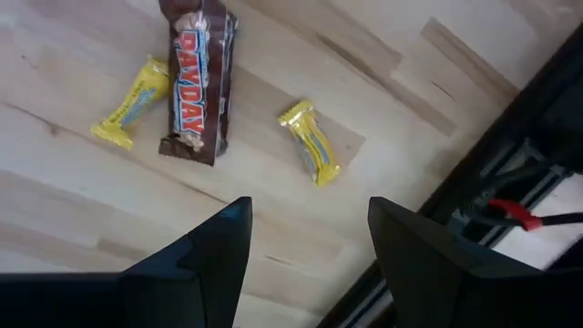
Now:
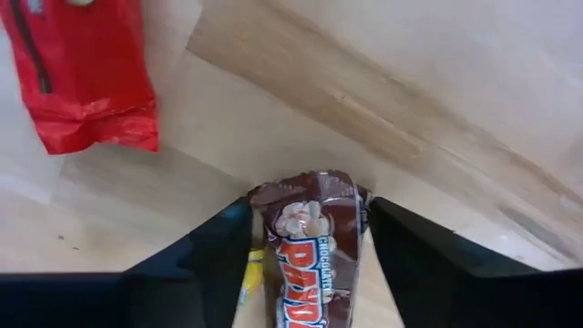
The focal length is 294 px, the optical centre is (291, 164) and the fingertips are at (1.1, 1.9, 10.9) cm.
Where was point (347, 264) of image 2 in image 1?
[216, 48]
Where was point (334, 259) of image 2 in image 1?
[208, 46]
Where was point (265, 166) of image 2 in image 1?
out of view
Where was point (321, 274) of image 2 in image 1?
[200, 58]
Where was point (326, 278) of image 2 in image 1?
[203, 61]
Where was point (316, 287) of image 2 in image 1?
[197, 68]
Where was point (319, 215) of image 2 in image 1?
[201, 17]
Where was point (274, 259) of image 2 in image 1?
[173, 48]
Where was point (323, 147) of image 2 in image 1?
out of view
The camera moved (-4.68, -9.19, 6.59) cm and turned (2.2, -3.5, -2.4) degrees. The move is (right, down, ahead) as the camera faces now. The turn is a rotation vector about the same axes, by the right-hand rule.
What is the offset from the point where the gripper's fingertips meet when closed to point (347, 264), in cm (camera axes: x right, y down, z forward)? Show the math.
Same point in image 1: (216, 48)
Lens distortion: small
With the camera's turn undone = (216, 48) rotated by (-2.2, 3.5, 2.4) degrees = (240, 60)
Parallax in y = 60 − 264 = -204 px
Pixels from centre = 60 − 164 = -104 px
Depth = (focal length × move down − pixels from centre × move ahead) / parallax = (294 × (-9.19) − (-104) × 6.59) / (-204) = (-2701.86 − (-685.36)) / (-204) = -2016.5 / (-204) = 9.9 cm
Right of the camera = (x − centre x) × depth / focal length = (347 − 291) × 9.9 / 294 = 1.9 cm
Down from the camera = (y − centre y) × depth / focal length = (264 − 164) × 9.9 / 294 = 3.4 cm
From the fingertips = (right, down, depth) − fingertips = (1.9, 3.4, 9.9) − (1.1, 1.9, 10.9) = (0.8, 1.5, -1.0) cm
Is that point where the fingertips would close? maybe
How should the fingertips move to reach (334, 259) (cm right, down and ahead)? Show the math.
Same point in image 1: (208, 46)
Lens distortion: small
With the camera's turn undone = (208, 46) rotated by (-2.2, 3.5, 2.4) degrees = (233, 58)
Parallax in y = 58 − 259 = -201 px
Pixels from centre = 58 − 164 = -106 px
Depth = (focal length × move down − pixels from centre × move ahead) / parallax = (294 × (-9.19) − (-106) × 6.59) / (-201) = (-2701.86 − (-698.54)) / (-201) = -2003.32 / (-201) = 10.0 cm
Right of the camera = (x − centre x) × depth / focal length = (334 − 291) × 10.0 / 294 = 1.5 cm
Down from the camera = (y − centre y) × depth / focal length = (259 − 164) × 10.0 / 294 = 3.2 cm
From the fingertips = (right, down, depth) − fingertips = (1.5, 3.2, 10.0) − (1.1, 1.9, 10.9) = (0.4, 1.3, -0.9) cm
Is that point where the fingertips would close? yes
